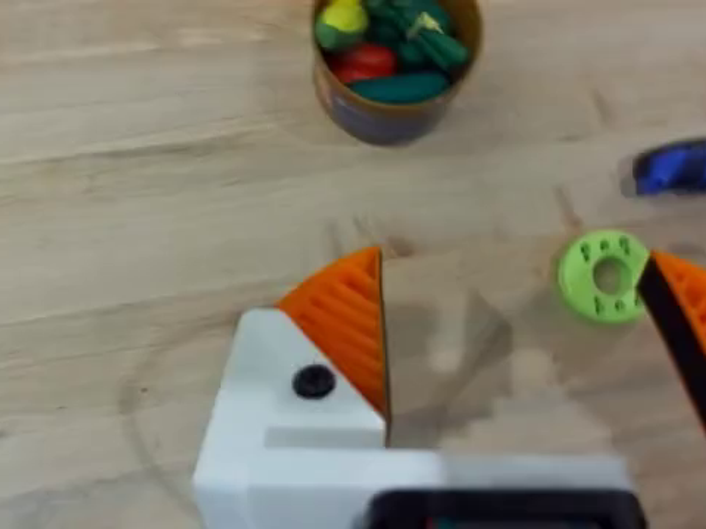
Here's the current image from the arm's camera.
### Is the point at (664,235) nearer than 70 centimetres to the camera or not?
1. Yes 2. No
1. Yes

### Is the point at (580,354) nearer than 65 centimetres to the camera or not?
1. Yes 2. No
1. Yes

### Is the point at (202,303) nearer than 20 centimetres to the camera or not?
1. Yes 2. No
2. No

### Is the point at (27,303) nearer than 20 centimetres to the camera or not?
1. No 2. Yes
1. No

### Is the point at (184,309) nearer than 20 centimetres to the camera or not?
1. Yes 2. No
2. No

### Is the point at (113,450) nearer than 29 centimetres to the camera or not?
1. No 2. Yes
1. No

